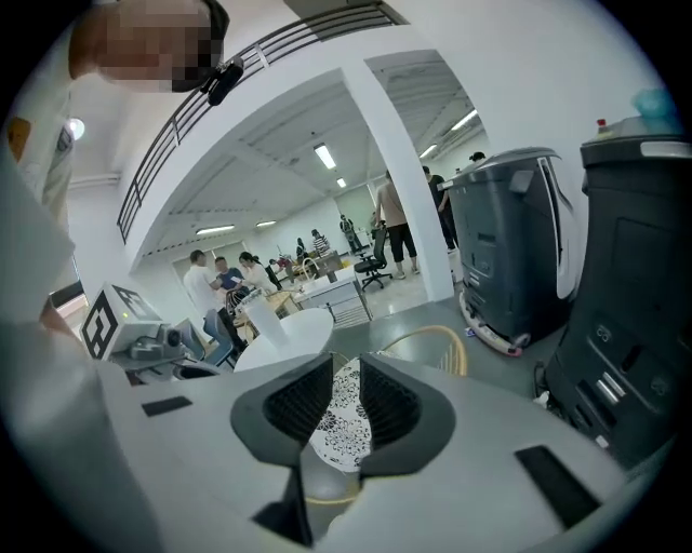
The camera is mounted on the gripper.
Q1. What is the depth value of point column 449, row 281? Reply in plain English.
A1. The range from the camera to point column 449, row 281 is 1.36 meters.

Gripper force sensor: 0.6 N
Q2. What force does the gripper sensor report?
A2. 0.6 N

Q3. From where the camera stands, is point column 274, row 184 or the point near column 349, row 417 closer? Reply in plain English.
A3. Looking at point column 274, row 184 and the point near column 349, row 417, the camera sits closer to the point near column 349, row 417.

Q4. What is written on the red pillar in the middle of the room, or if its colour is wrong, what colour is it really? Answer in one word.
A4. White

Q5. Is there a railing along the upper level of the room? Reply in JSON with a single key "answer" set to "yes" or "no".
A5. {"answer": "yes"}

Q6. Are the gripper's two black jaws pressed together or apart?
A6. Apart

